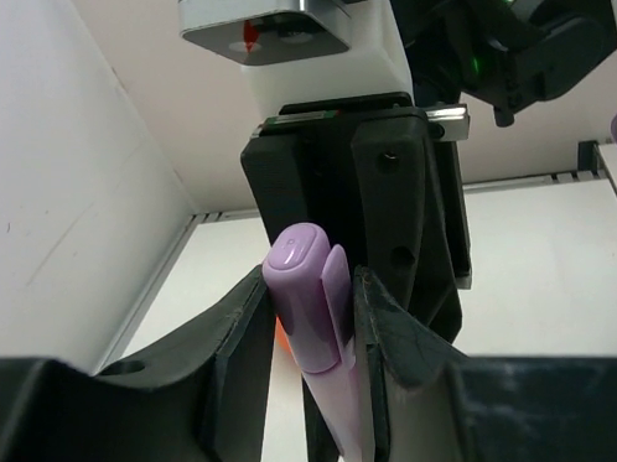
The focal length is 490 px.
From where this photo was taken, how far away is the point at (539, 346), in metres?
~0.519 metres.

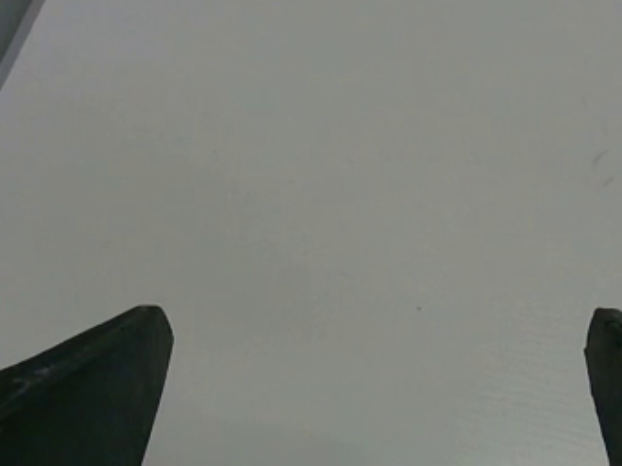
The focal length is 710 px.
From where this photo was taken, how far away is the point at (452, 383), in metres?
~0.346 metres.

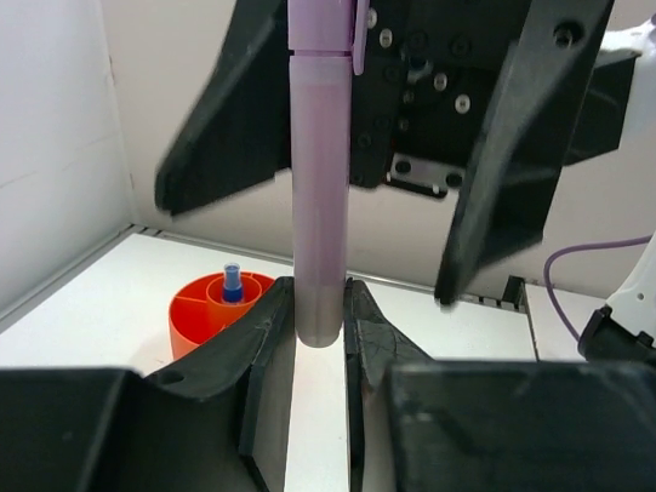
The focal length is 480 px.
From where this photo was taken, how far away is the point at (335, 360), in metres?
~0.625 metres.

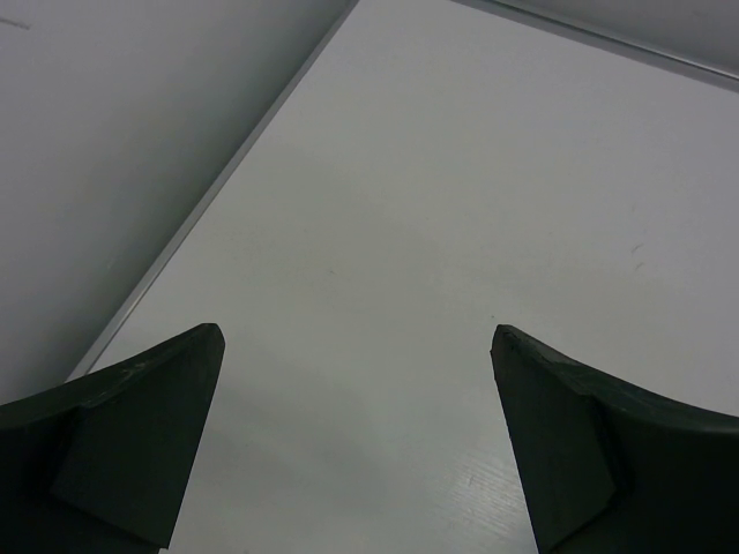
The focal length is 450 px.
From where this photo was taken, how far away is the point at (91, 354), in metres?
~0.363 metres.

